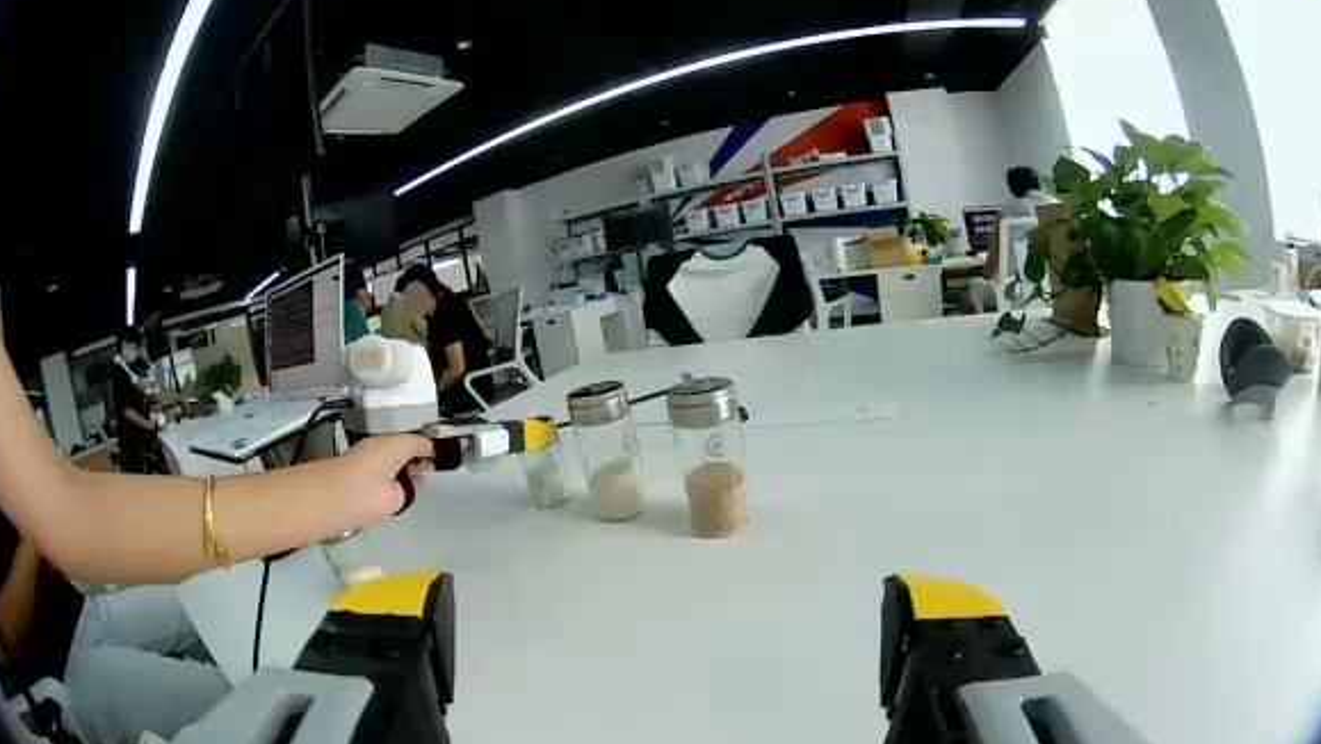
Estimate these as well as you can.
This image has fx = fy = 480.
### Judging by the image, how wide do you think the small jar at (x=598, y=409) is? No need to be exact. Tell me briefly.
Width-wise, the small jar at (x=598, y=409) comes in at 51 mm.

### Along the viewing direction, how far away is the small jar at (x=598, y=409)? No need to be exact. Answer in a sentence.
The estimated depth of the small jar at (x=598, y=409) from the camera is 403 mm.

### How long is the small jar at (x=598, y=409), as best you can tell? No need to be exact. Answer in a sentence.
Measured along its longest side, the small jar at (x=598, y=409) is about 126 mm.

